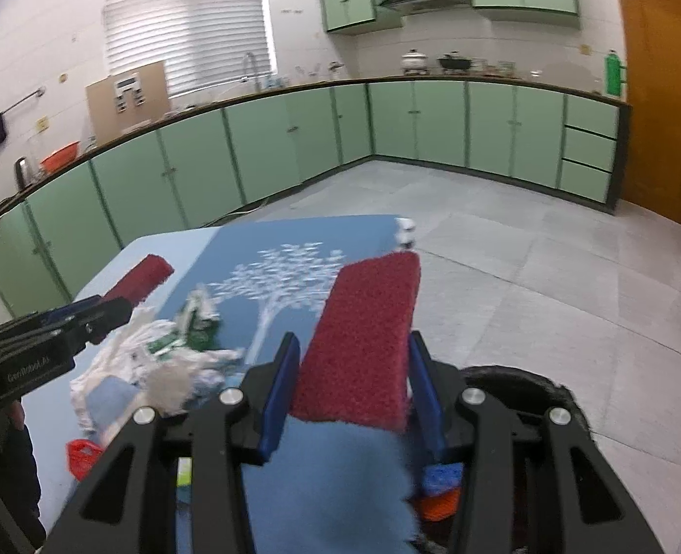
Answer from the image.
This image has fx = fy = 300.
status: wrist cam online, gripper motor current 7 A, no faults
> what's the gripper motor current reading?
7 A
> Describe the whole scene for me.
A gripper holds a dark red scouring pad over a table with a blue cover and a white tree print, with a pile of crumpled wrappers on the left and a black bin on the right. Another gripper at the left edge has a similar red pad. Behind is a kitchen with green cabinets, a dark-edged counter, a window with blinds and a grey tiled floor.
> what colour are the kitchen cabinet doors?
Light green
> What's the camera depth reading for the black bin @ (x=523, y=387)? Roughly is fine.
It's about 41 cm away.
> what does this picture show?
A black and blue gripper holding a red scouring pad above a blue-covered table with crumpled rubbish on it, in a kitchen with green cabinets.
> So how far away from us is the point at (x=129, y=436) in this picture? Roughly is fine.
Around 5 cm.
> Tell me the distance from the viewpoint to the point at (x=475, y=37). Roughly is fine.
It's roughly 171 cm from the lens.
